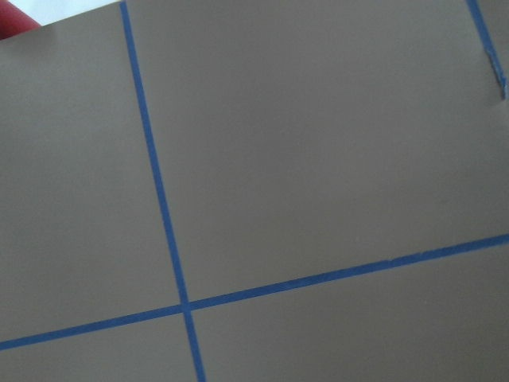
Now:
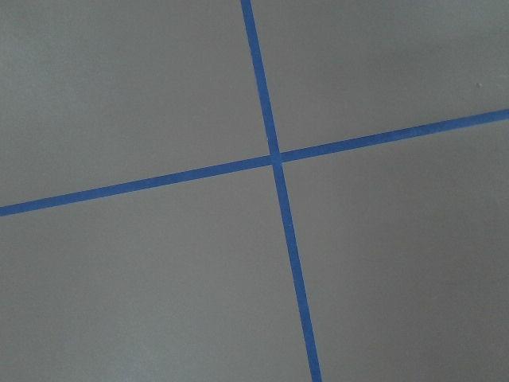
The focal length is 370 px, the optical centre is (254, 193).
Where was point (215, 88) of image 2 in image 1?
[135, 247]
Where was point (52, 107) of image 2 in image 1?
[9, 264]
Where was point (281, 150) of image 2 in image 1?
[189, 300]
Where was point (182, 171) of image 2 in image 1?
[108, 318]
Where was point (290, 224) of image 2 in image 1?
[199, 366]
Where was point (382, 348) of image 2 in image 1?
out of view
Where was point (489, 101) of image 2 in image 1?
[367, 253]
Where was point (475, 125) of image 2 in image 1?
[356, 275]
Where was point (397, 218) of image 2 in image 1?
[292, 362]
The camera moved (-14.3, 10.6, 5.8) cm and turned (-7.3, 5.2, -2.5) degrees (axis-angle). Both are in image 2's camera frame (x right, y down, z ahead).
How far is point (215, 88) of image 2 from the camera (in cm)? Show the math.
Match in image 1: (135, 247)
Lens distortion: small
Without the rotation = (135, 247) rotated by (7.3, -5.2, 2.5) degrees = (97, 194)
Shift in x = 97 − 215 = -118 px
Pixels from centre = 97 − 254 = -157 px
Depth = (focal length × move right − pixels from centre × move ahead) ÷ shift = (370 × (-14.3) − (-157) × 5.8) ÷ (-118) = (-5291 − (-910.6)) ÷ (-118) = -4380.4 ÷ (-118) = 37.1 cm
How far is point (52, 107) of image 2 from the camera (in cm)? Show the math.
Match in image 1: (9, 264)
Lens distortion: small
Without the rotation = (9, 264) rotated by (7.3, -5.2, 2.5) degrees = (-40, 207)
Shift in y = 207 − 107 = 100 px
Pixels from centre = 207 − 193 = 14 px
Depth = (focal length × move down − pixels from centre × move ahead) ÷ shift = (370 × 10.6 − 14 × 5.8) ÷ 100 = (3922 − 81.2) ÷ 100 = 3840.8 ÷ 100 = 38.4 cm
